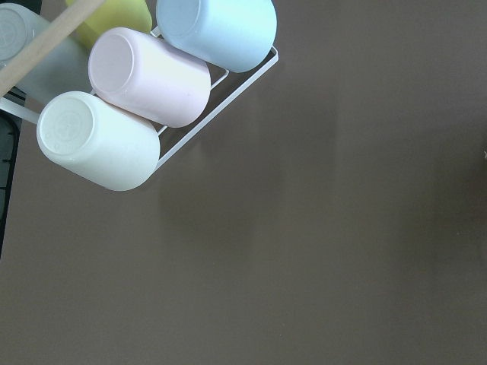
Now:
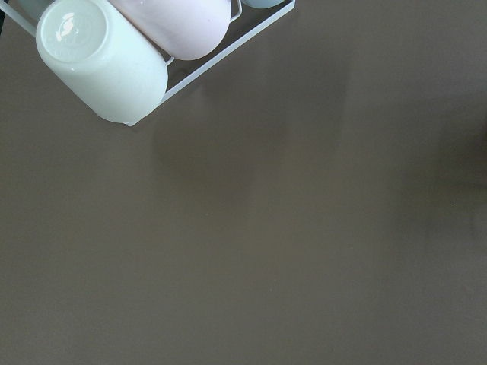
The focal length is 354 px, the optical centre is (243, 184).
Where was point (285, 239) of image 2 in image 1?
[290, 283]
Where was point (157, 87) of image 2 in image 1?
[148, 159]
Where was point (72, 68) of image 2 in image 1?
[68, 158]
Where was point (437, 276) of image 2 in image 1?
[448, 311]
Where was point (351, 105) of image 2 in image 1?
[342, 146]
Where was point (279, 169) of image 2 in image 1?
[278, 214]
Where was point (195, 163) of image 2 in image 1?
[199, 215]
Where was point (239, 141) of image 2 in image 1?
[238, 191]
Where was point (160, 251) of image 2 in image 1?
[173, 302]
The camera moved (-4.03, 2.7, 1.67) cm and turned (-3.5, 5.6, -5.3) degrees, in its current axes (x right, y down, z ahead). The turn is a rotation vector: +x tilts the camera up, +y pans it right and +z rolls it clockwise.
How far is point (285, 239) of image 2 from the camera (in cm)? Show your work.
In image 1: (290, 283)
Lens distortion: small
Corrected for the turn = (290, 283) rotated by (3.5, -5.6, 5.3) degrees = (247, 262)
Shift in x = 247 - 285 = -38 px
Pixels from centre = 247 - 243 = 4 px
Depth = (focal length * move right - pixels from centre * move ahead) / shift = (354 * (-4.03) - 4 * 1.67) / (-38) = (-1426.62 - 6.68) / (-38) = -1433.3 / (-38) = 37.7 cm
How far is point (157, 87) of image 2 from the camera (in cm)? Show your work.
In image 1: (148, 159)
Lens distortion: small
Corrected for the turn = (148, 159) rotated by (3.5, -5.6, 5.3) degrees = (113, 125)
Shift in x = 113 - 157 = -44 px
Pixels from centre = 113 - 243 = -130 px
Depth = (focal length * move right - pixels from centre * move ahead) / shift = (354 * (-4.03) - (-130) * 1.67) / (-44) = (-1426.62 - (-217.1)) / (-44) = -1209.52 / (-44) = 27.5 cm
